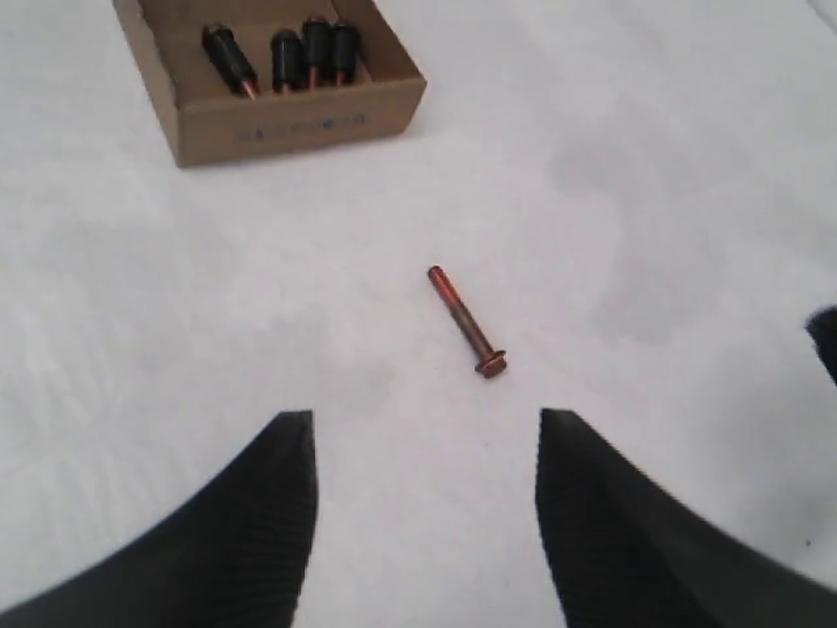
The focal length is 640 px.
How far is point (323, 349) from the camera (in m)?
0.337
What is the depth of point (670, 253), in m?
0.457
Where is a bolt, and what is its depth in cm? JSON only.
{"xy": [492, 365], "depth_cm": 35.3}
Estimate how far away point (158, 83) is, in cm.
32.8
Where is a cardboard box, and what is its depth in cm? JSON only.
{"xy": [211, 124], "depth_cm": 34.1}
